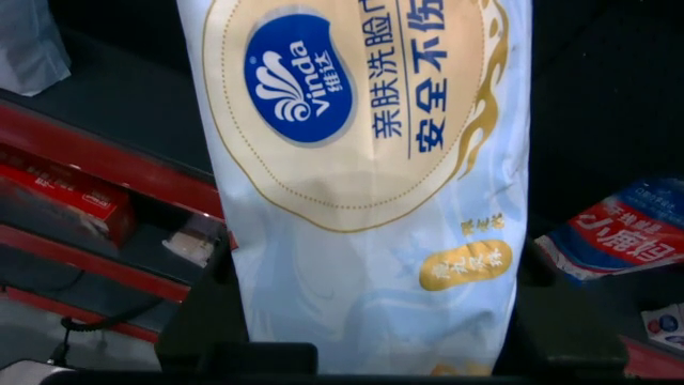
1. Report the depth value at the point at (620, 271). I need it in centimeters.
41.4 cm
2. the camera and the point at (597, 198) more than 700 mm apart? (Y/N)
N
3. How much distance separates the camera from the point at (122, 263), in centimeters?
69.6 cm
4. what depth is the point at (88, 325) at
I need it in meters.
0.968 m
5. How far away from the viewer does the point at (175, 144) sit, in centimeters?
37.9 cm
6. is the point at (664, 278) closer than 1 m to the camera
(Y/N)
Y
